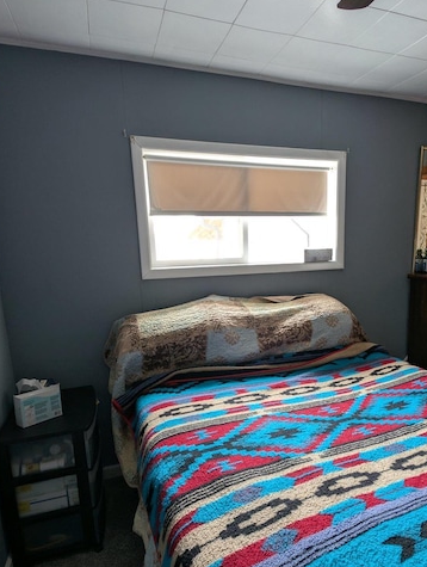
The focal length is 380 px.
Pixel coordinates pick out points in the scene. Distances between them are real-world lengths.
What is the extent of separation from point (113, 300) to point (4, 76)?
4.30ft

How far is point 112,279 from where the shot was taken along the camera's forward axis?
2.49 meters

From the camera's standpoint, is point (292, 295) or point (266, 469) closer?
point (266, 469)

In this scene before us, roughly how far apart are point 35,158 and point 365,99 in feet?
7.63

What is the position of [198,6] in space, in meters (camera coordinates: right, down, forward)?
(-0.05, -1.26, 1.92)

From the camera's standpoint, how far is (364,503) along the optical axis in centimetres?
98

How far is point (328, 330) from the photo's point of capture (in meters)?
2.34

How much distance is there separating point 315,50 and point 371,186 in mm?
1090

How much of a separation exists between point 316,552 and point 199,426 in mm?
765

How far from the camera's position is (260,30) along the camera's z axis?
2.11 meters

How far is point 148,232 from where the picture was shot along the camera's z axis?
2.52 metres

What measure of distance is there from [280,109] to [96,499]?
2.67m

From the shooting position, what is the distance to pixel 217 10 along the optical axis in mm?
1947

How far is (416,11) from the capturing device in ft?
6.21

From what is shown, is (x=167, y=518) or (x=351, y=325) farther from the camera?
(x=351, y=325)

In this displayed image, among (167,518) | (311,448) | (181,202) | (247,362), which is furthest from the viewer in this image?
(181,202)

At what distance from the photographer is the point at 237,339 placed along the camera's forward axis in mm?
2205

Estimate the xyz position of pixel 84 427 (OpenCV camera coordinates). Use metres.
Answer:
(-0.60, 0.71, 1.82)

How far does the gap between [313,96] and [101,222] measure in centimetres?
173

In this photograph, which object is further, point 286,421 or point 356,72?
point 356,72

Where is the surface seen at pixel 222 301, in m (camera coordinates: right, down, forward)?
(0.08, 0.14, 2.50)

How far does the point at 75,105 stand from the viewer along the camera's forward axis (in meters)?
2.38

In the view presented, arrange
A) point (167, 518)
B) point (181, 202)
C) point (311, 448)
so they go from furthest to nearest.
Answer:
point (181, 202) → point (311, 448) → point (167, 518)
